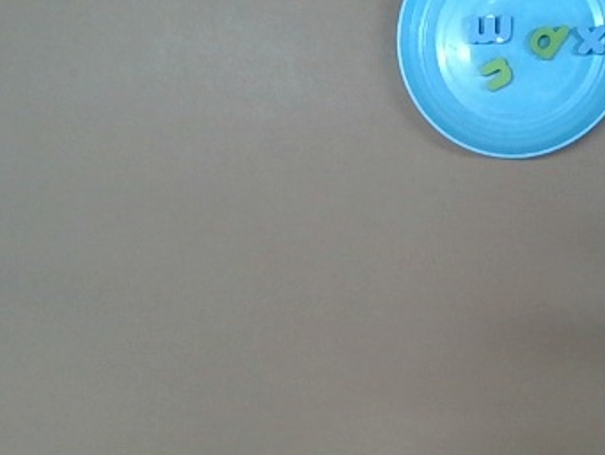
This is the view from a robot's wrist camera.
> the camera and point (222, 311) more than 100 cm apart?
no
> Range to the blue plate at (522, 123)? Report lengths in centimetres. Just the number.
58.2
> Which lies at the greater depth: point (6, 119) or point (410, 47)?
point (6, 119)
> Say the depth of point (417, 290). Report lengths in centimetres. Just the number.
63.5
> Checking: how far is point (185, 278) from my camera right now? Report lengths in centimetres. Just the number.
69.0
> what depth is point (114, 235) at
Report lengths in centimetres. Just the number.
70.1
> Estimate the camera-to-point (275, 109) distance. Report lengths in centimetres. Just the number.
64.4
